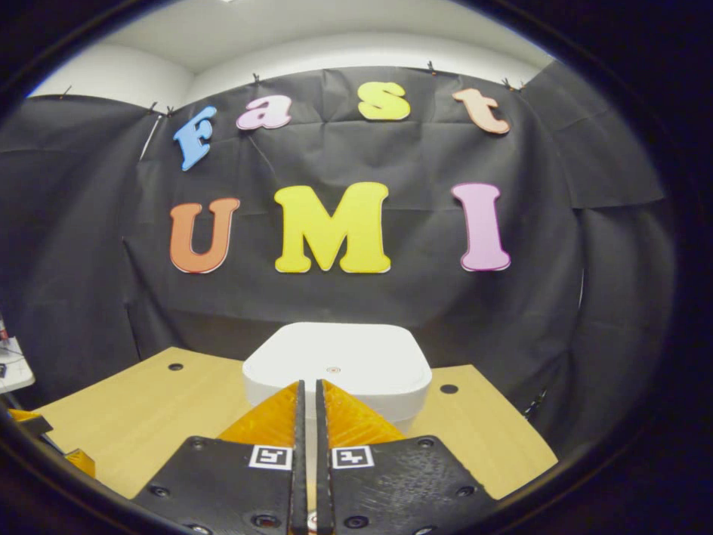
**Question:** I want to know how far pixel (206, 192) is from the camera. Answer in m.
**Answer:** Roughly 0.745 m.

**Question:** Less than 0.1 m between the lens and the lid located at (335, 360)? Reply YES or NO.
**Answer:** NO.

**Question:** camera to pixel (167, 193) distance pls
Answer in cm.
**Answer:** It's 73.7 cm away.

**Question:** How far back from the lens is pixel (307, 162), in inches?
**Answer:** Roughly 28.6 in from the viewpoint.

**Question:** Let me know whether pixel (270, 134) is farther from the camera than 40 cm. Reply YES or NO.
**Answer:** YES.

